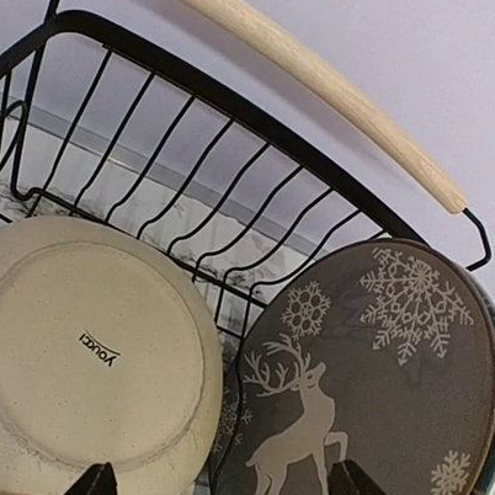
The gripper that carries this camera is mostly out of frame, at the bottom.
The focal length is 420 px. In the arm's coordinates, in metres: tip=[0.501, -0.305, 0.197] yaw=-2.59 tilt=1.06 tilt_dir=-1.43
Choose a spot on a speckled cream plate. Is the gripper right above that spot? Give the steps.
Speckled cream plate: pixel (73, 358)
Going straight down, the gripper lands at: (58, 474)
Gap right in the image ≈ -0.009 m, after correcting for the viewing angle (in raw pixels, the point is right of the landing spot)
Gap up in the image ≈ 0.063 m
Image right, in the arm's axes = (cos(yaw), sin(yaw)) = (cos(-2.59), sin(-2.59)) = (-0.852, -0.524)
Image up, in the arm's axes = (-sin(yaw), cos(yaw)) = (0.524, -0.852)
Move = gap right · image right + gap up · image up = -0.009 · (-0.852, -0.524) + 0.063 · (0.524, -0.852) = (0.041, -0.049) m
Goal = tip + move = (0.501, -0.305) + (0.041, -0.049) = (0.542, -0.354) m
Distance to move = √(0.041² + (-0.049)²) = 0.064 m
Lined up (within 0.02 m)? 0.064 ≥ 0.02, so no
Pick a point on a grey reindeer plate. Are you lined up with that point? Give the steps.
Grey reindeer plate: pixel (368, 363)
Going straight down, the gripper lands at: (58, 474)
Gap right in the image ≈ 0.131 m
Gap up in the image ≈ 0.060 m
Image right, in the arm's axes = (cos(yaw), sin(yaw)) = (cos(-2.59), sin(-2.59)) = (-0.852, -0.524)
Image up, in the arm's axes = (-sin(yaw), cos(yaw)) = (0.524, -0.852)
Move = gap right · image right + gap up · image up = 0.131 · (-0.852, -0.524) + 0.060 · (0.524, -0.852) = (-0.080, -0.120) m
Goal = tip + move = (0.501, -0.305) + (-0.080, -0.120) = (0.421, -0.425) m
Distance to move = √((-0.080)² + (-0.120)²) = 0.144 m
Lined up (within 0.02 m)? 0.144 ≥ 0.02, so no
